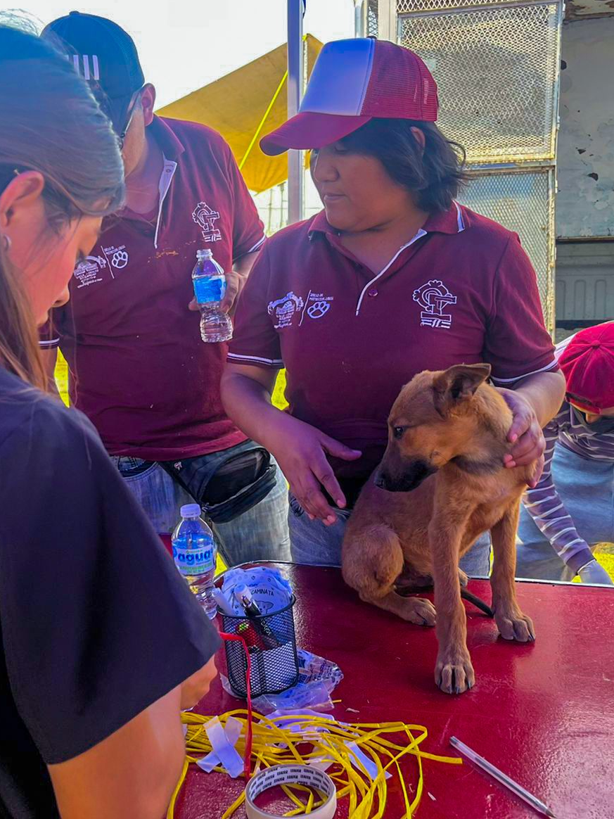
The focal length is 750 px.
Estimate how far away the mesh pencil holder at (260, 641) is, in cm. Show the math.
Edge pixels: (293, 598), (236, 696)
Physical span: about 24.9 cm
Apparent span = sqrt((293 - 236)^2 + (696 - 598)^2) = 113 px
Distance from the camera = focal length * physical span / apparent span = 750 * 24.9 / 113 = 165.3 cm
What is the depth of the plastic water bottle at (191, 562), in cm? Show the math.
Edge pixels: (188, 503), (212, 620)
Physical span: about 33.7 cm
Apparent span = sqrt((212 - 188)^2 + (620 - 503)^2) = 119 px
Distance from the camera = focal length * physical span / apparent span = 750 * 33.7 / 119 = 212.4 cm
